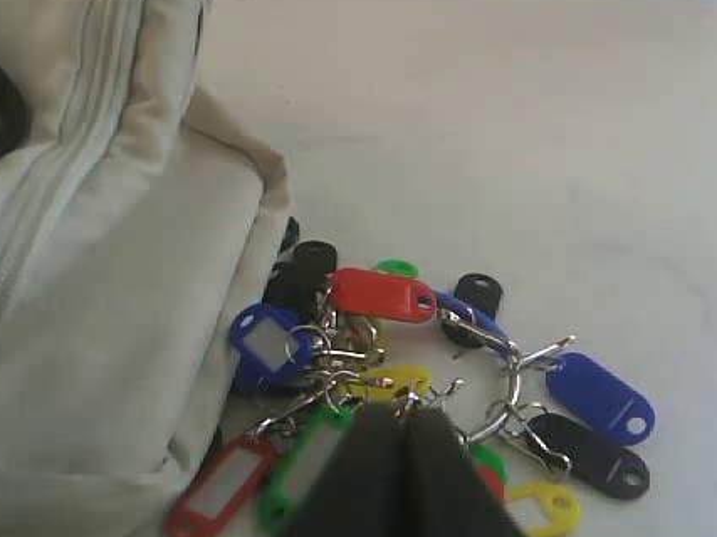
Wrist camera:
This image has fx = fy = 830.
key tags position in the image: (383,296)
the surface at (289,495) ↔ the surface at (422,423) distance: 198 mm
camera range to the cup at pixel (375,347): Cup not visible
